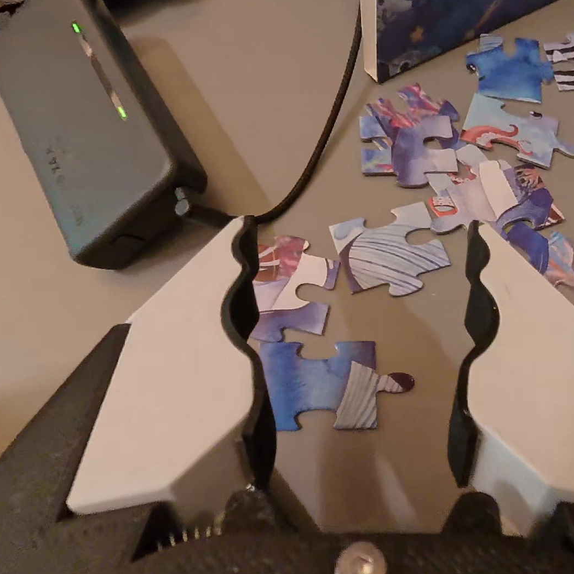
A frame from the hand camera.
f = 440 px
In camera coordinates, pixel 316,391 has a depth of eighteen centimetres.
Pixel 455,188 lies at roughly twenty centimetres from the camera.
Pixel 375,237 lies at roughly twenty centimetres from the camera.
The camera sees pixel 388,54 at a depth of twenty-one centimetres.
Pixel 150,248 is at a depth of twenty-one centimetres.
Measured in 3D, the distance from pixel 375,237 to pixel 294,97 is nine centimetres.
Relative to the camera, pixel 294,97 sits at a depth of twenty-three centimetres.
Pixel 455,188 and pixel 316,391 sit about eleven centimetres from each other.
